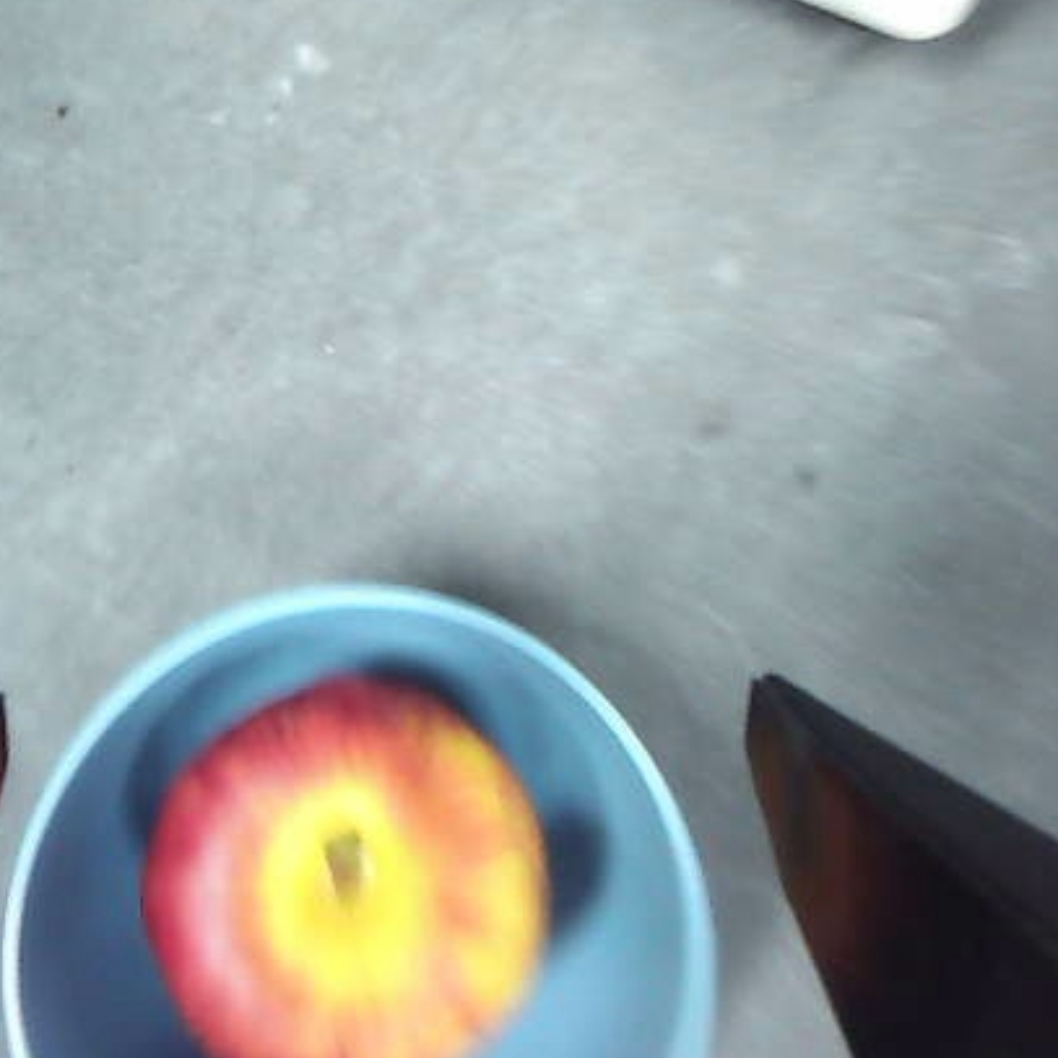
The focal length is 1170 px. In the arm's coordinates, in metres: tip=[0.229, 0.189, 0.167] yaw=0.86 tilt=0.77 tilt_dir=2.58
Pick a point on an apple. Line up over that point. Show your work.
Apple: at (349, 872)
Where the gripper would land: (441, 790)
Offset right in the image ≈ -0.017 m
Offset up in the image ≈ -0.013 m
Image right, in the arm's axes = (cos(yaw), sin(yaw)) = (cos(0.86), sin(0.86)) = (0.652, 0.758)
Image up, in the arm's axes = (-sin(yaw), cos(yaw)) = (-0.758, 0.652)
Move = offset right · image right + offset up · image up = -0.017 · (0.652, 0.758) + (-0.013) · (-0.758, 0.652) = (-0.001, -0.021) m
Target = tip + move = (0.229, 0.189) + (-0.001, -0.021) = (0.228, 0.168) m
Distance to move = √((-0.001)² + (-0.021)²) = 0.021 m
Lined up to begin with (within 0.02 m)? 0.021 ≥ 0.02, so no
